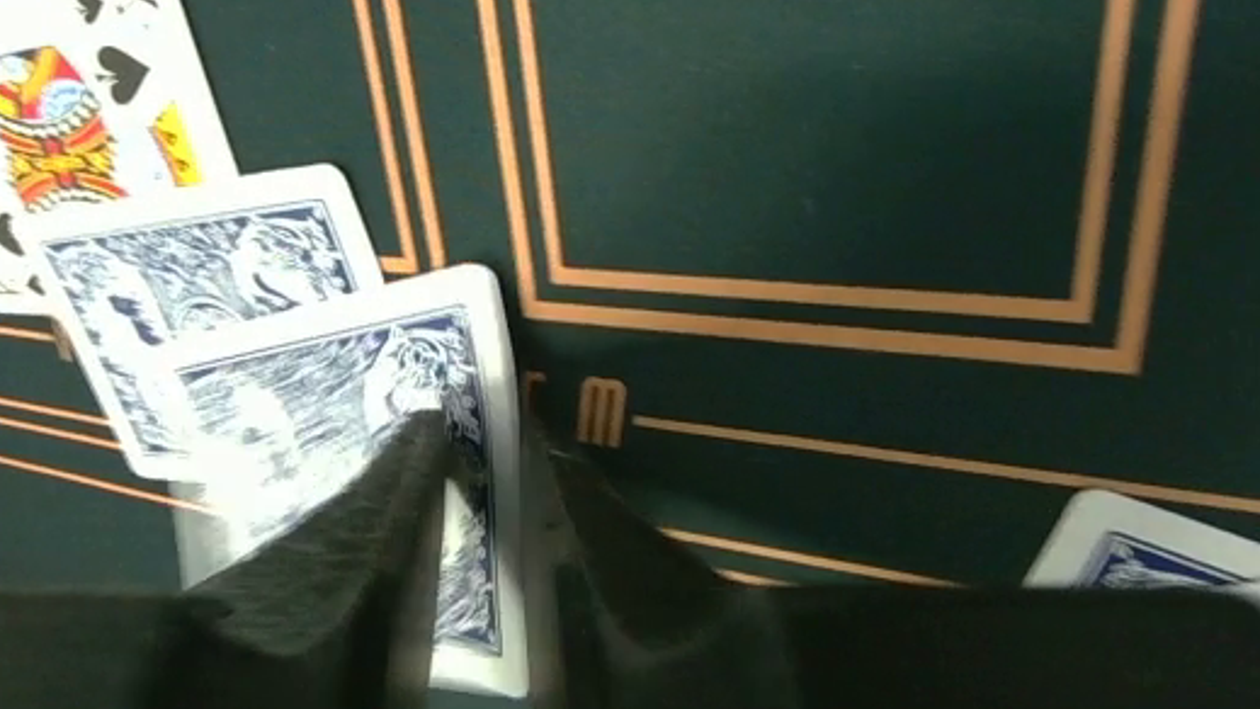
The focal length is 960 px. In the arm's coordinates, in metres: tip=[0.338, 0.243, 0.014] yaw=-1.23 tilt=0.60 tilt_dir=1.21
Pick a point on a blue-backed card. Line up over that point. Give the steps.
Blue-backed card: at (1115, 542)
Spot straight below the gripper: (499, 418)
Gap right in the picture ≈ 0.084 m
Gap up in the picture ≈ 0.007 m (measured in the arm's xy plane; from this camera angle, the point appears below the landing spot)
Picture right, in the arm's axes = (cos(yaw), sin(yaw)) = (cos(-1.23), sin(-1.23)) = (0.334, -0.942)
Picture up, in the arm's axes = (-sin(yaw), cos(yaw)) = (0.942, 0.334)
Move = gap right × picture right + gap up × picture up = 0.084 × (0.334, -0.942) + 0.007 × (0.942, 0.334) = (0.035, -0.077) m
Goal = tip + move = (0.338, 0.243) + (0.035, -0.077) = (0.373, 0.166) m
Length of the move = √(0.035² + (-0.077)²) = 0.085 m
Lined up before the move (within 0.02 m)? 0.085 ≥ 0.02, so no
